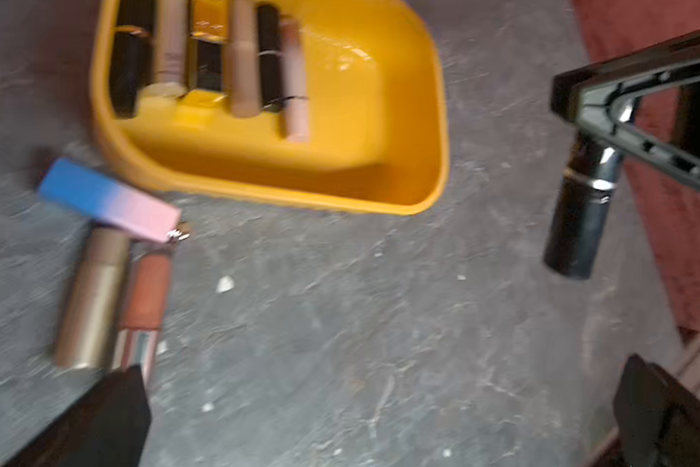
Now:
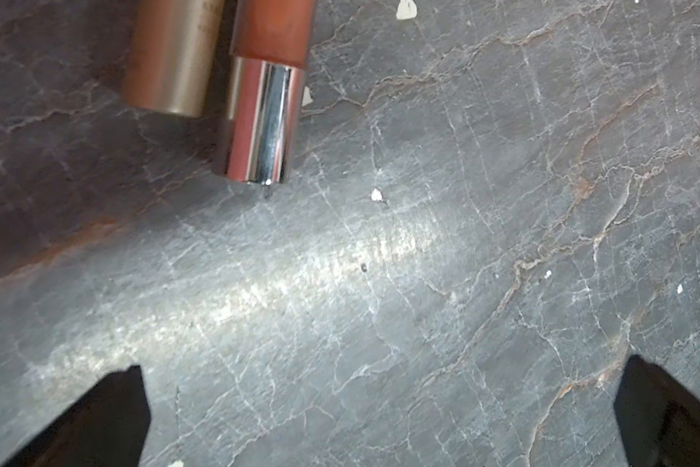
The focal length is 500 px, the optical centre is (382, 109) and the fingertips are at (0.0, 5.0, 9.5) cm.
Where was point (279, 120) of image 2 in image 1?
[145, 364]
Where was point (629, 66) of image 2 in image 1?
[379, 295]
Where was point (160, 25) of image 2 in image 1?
[78, 319]
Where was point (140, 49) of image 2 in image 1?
[66, 334]
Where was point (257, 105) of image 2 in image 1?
[131, 357]
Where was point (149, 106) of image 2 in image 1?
[69, 365]
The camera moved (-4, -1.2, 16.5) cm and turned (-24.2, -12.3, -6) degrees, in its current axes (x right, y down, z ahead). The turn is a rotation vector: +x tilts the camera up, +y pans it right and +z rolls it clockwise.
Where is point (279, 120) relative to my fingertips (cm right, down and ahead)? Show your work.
Match in image 1: (145, 364)
Lens distortion: small, but non-square pixels can throw off triangulation
Depth by eye ≈ 14.1 cm
Right of the camera = (x − centre x) × depth / focal length = (279 − 382) × 14.1 / 500 = -2.9 cm
Down from the camera = (y − centre y) × depth / focal length = (120 − 109) × 14.1 / 500 = 0.3 cm
From the fingertips = (right, down, depth) − fingertips = (-2.9, 0.3, 14.1) − (0.0, 5.0, 9.5) = (-2.9, -4.7, 4.6) cm
Would closing now pinch that exact spot? no
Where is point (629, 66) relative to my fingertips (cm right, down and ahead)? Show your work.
Match in image 1: (379, 295)
Lens distortion: small
Without the rotation = (379, 295) rotated by (24.2, 12.3, 6) degrees = (478, 81)
Disparity in x = 478 − 629 = -151 px
Pixels from centre = 478 − 382 = 96 px
Depth = (focal length × move right − pixels from centre × move ahead) / disparity = (500 × (-4) − 96 × 16.5) / (-151) = (-2000 − 1584) / (-151) = -3584 / (-151) = 23.7 cm
Right of the camera = (x − centre x) × depth / focal length = (629 − 382) × 23.7 / 500 = 11.7 cm
Down from the camera = (y − centre y) × depth / focal length = (66 − 109) × 23.7 / 500 = -2.0 cm
From the fingertips = (right, down, depth) − fingertips = (11.7, -2.0, 23.7) − (0.0, 5.0, 9.5) = (11.7, -7.0, 14.2) cm
Would closing now pinch that exact spot? no
